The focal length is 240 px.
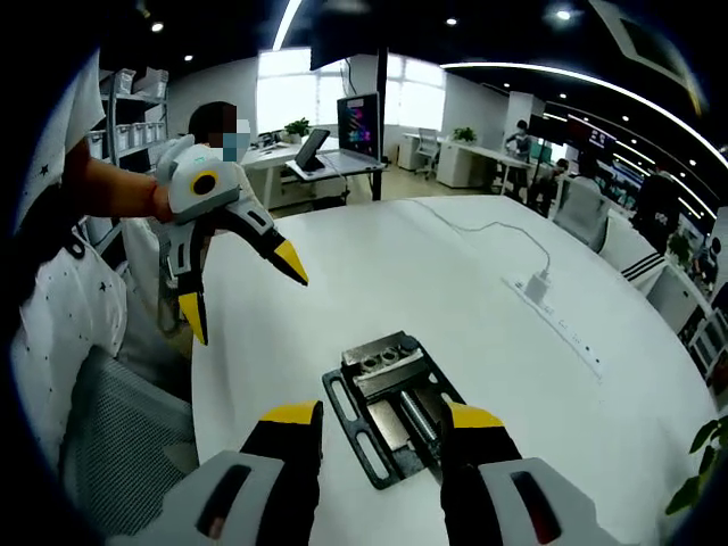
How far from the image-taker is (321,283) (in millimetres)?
410

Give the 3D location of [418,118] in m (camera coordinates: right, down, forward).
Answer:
(0.855, -3.278, 3.767)

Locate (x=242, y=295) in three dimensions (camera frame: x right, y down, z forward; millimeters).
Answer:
(-228, 11, 378)

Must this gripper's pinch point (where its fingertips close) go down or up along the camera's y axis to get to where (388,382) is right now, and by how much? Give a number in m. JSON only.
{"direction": "down", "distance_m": 0.032}

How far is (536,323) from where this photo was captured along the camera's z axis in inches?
13.93

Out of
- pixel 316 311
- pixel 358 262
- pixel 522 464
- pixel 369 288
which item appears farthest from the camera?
pixel 358 262

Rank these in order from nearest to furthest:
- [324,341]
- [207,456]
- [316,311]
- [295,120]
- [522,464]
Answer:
[522,464] < [207,456] < [324,341] < [316,311] < [295,120]

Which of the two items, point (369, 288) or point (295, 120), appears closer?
point (369, 288)

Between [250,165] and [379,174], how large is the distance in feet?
4.305

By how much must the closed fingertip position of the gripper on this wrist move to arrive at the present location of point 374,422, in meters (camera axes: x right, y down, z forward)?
(-0.003, 0.071, 0.088)

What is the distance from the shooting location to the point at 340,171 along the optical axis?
651mm

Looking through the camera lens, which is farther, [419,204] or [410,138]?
[410,138]

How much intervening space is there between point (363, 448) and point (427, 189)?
3.379 metres

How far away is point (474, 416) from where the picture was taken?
8.3cm

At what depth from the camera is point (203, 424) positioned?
0.201m

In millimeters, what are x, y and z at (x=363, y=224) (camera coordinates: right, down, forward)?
(-26, -161, 592)

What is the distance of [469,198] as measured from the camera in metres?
0.838

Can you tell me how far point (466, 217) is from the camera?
2.237ft

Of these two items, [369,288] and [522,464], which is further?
[369,288]

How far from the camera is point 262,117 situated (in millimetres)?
2985

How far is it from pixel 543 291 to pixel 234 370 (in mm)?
518

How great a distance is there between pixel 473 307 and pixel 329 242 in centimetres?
32.7

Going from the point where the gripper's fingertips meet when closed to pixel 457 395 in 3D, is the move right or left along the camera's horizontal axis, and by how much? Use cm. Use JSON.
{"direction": "right", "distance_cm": 9.5}

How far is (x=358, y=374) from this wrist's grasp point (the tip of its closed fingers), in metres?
0.124

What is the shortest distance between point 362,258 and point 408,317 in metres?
0.173

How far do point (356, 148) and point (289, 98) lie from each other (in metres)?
3.717

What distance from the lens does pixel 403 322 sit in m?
0.351
